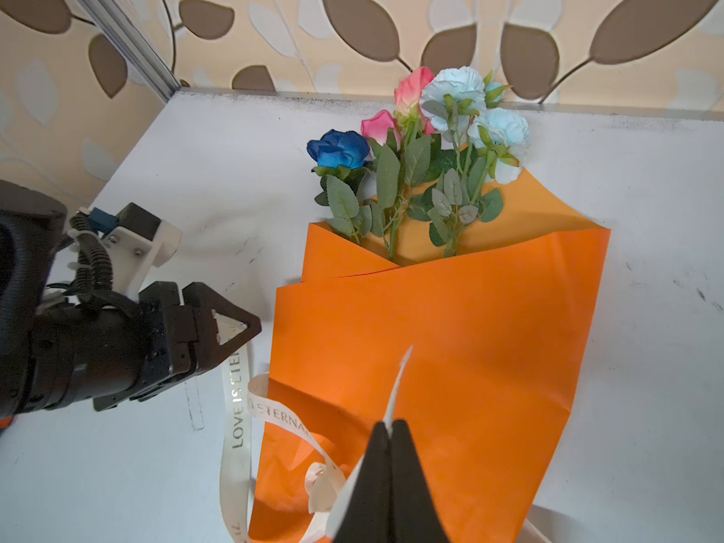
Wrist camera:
<question>Could you estimate how far the surface at (x=554, y=287) is from the camera (cm)?</question>
<answer>approx. 23.1 cm</answer>
<question>Between the surface at (x=473, y=181) and the surface at (x=341, y=44), which is nearer the lens?</question>
<answer>the surface at (x=473, y=181)</answer>
<question>What's the depth of the surface at (x=427, y=238) in this frame (cm)?</question>
<answer>approx. 33.5 cm</answer>
<question>Camera-to-surface at (x=697, y=64) range (cm)?</question>
<answer>approx. 30.6 cm</answer>
<question>Give the depth of the surface at (x=704, y=140) relative to the camera. I need it in cm.</question>
<answer>approx. 30.3 cm</answer>
<question>Camera-to-surface at (x=484, y=66) range (cm)?</question>
<answer>approx. 38.8 cm</answer>
<question>Find the distance between the surface at (x=427, y=238) and the surface at (x=473, y=181). I need it in cm.</question>
<answer>approx. 7.7 cm</answer>
